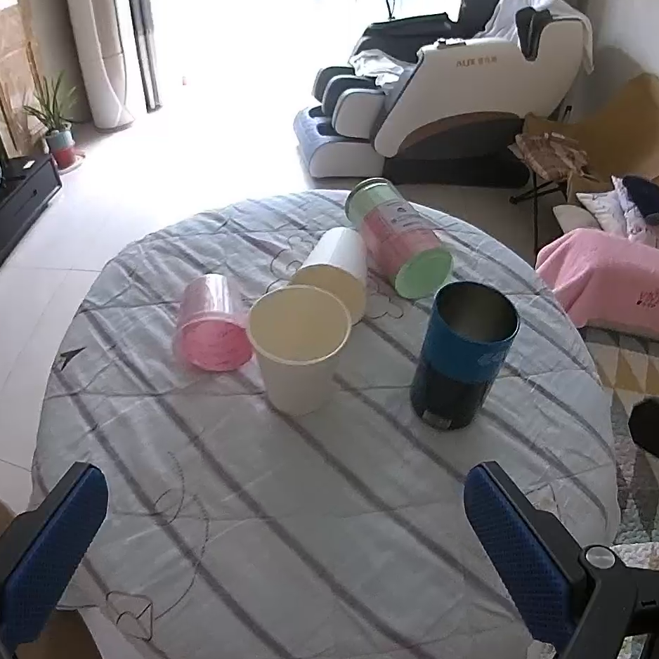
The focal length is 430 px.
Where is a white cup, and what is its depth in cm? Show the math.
Pixel: (298, 330)
Edge pixels: (286, 286), (323, 404)
Size in pixels = √((323 - 286)² + (404 - 286)²) = 124 px
True size ≈ 9.7 cm
Distance = focal length × true size / size in pixels = 430 × 9.7 / 124 = 33.6 cm
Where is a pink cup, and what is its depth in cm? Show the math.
Pixel: (212, 339)
Edge pixels: (197, 278), (219, 371)
Size in pixels = √((219 - 197)² + (371 - 278)²) = 96 px
True size ≈ 8.4 cm
Distance = focal length × true size / size in pixels = 430 × 8.4 / 96 = 37.6 cm
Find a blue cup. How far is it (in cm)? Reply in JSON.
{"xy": [473, 324], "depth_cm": 31.2}
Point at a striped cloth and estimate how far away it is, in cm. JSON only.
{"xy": [282, 565], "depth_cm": 27.7}
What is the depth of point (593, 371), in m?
0.380
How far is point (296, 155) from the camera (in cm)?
203.8
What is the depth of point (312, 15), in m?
2.200
